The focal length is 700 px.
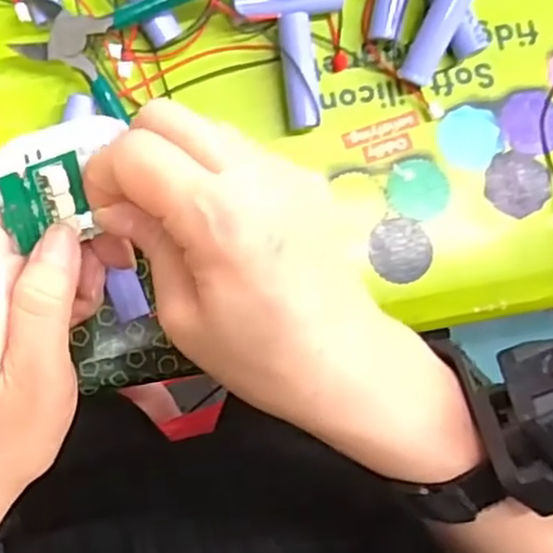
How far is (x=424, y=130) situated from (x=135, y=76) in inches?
5.20

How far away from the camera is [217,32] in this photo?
31.6 cm

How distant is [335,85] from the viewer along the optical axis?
32.3cm

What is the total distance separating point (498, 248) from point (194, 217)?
169mm

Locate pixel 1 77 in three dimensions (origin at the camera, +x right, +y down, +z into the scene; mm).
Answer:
(-124, -90, 298)

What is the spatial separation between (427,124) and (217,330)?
16.3 centimetres

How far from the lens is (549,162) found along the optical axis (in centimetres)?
33.4

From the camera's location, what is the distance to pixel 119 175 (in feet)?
0.704

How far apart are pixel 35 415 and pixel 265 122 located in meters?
0.162

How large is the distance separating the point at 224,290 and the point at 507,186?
0.566 ft

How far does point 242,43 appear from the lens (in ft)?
1.035

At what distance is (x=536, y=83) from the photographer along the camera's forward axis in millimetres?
338

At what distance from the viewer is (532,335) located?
1185 mm

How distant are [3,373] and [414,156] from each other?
201 millimetres

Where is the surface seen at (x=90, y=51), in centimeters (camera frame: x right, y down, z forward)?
(-8.0, -9.6, 28.7)

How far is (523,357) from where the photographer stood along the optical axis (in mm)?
243

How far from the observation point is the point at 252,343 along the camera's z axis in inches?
8.60

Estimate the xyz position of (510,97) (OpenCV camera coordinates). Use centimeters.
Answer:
(10.3, -8.2, 33.3)
